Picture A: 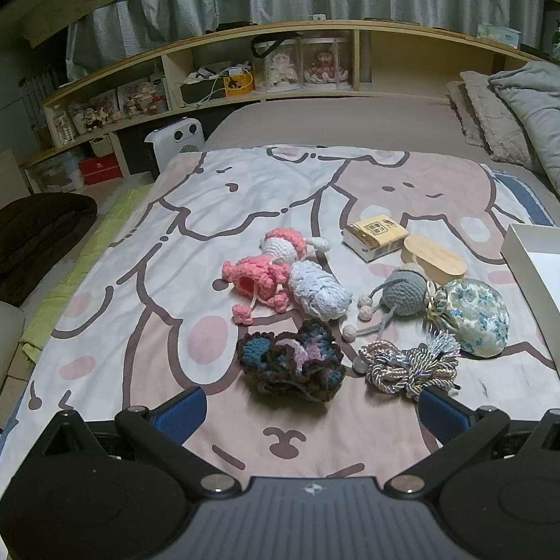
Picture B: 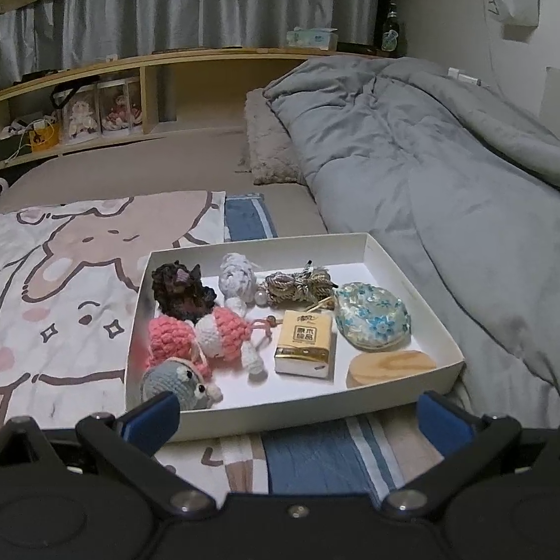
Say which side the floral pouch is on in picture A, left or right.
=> right
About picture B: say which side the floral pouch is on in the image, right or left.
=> right
